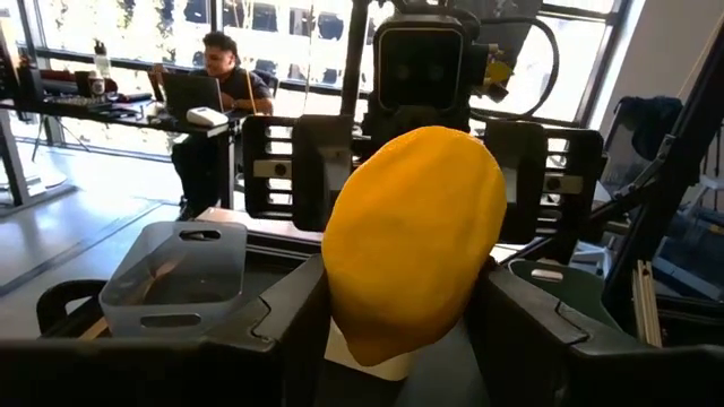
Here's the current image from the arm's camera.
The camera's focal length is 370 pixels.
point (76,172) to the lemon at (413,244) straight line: 11.7 ft
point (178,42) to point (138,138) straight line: 3.0 ft
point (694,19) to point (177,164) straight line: 11.3 ft
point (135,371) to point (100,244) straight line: 8.2 ft
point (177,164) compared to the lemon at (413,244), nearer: The lemon at (413,244)
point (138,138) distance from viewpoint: 10.3 ft
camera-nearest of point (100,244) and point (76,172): Point (100,244)
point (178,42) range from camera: 9.2 ft
